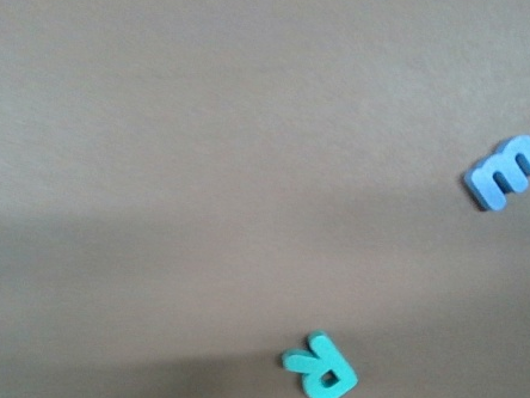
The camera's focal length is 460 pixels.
<question>Give me the range from the camera to the teal letter. In inches, please. Just the number.</question>
<answer>9</answer>
<question>The teal letter: how wide in inches? Just the number.</question>
<answer>1</answer>
